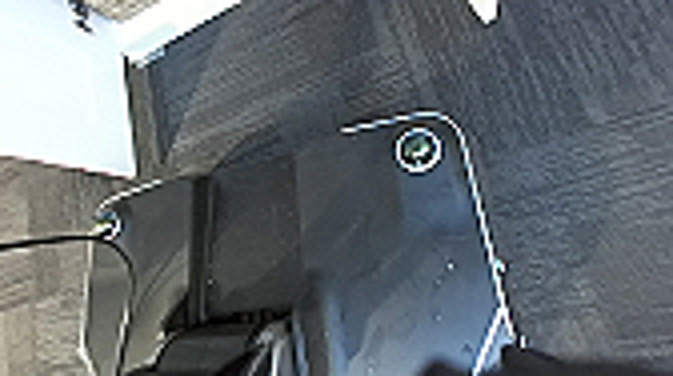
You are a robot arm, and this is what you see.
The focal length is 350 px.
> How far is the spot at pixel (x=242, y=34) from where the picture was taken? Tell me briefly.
Along the camera's viewing axis, the spot at pixel (x=242, y=34) is 893 millimeters out.
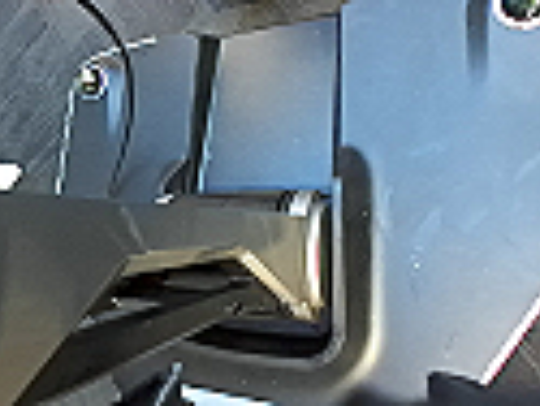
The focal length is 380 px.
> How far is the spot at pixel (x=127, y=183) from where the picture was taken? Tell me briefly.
Along the camera's viewing axis, the spot at pixel (x=127, y=183) is 532 millimeters out.
